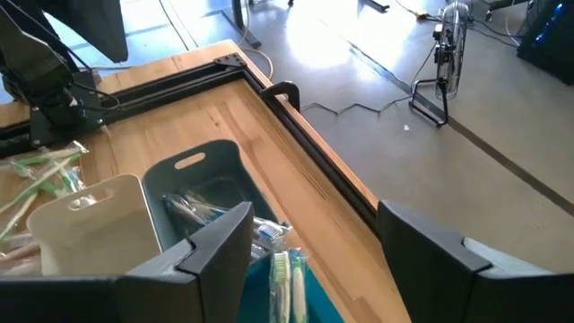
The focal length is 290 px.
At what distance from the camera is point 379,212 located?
0.104m

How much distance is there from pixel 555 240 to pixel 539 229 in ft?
0.230

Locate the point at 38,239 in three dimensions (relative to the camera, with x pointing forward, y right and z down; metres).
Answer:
(0.362, -0.321, 0.098)

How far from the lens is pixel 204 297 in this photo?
0.060 m

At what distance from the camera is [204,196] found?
18.22 inches

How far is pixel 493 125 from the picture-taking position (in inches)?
69.92

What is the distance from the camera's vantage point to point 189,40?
2.385 metres

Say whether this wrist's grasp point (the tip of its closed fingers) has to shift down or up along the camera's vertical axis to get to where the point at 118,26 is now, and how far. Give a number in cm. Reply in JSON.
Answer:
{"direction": "up", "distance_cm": 11.8}

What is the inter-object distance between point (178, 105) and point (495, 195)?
1556mm

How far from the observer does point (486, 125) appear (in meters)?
1.777

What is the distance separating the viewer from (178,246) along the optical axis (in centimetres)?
7.0

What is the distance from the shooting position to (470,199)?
144.6 centimetres

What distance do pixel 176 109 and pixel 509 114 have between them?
2.049 meters

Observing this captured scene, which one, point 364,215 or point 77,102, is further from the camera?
point 77,102

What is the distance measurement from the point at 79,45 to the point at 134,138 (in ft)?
7.873

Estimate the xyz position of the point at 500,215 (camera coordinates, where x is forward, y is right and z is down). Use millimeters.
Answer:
(1388, 1006, 264)

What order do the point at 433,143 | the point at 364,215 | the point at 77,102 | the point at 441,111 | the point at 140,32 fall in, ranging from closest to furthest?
the point at 364,215, the point at 77,102, the point at 433,143, the point at 441,111, the point at 140,32

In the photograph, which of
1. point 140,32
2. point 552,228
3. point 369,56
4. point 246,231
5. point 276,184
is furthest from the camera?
point 140,32

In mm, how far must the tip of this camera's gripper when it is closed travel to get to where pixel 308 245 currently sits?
327

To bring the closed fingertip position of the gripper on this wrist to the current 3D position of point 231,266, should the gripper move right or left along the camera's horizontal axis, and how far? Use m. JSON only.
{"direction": "left", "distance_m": 0.027}

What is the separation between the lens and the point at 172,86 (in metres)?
0.647

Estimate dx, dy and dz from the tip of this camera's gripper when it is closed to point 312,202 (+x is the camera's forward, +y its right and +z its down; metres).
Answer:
(0.355, 0.021, 0.047)

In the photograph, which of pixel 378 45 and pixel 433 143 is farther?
pixel 378 45

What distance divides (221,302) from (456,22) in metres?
1.866

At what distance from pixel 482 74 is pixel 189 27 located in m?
2.405

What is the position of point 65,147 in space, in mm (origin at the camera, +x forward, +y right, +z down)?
(527, -418, -25)

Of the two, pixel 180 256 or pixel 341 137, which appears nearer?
pixel 180 256
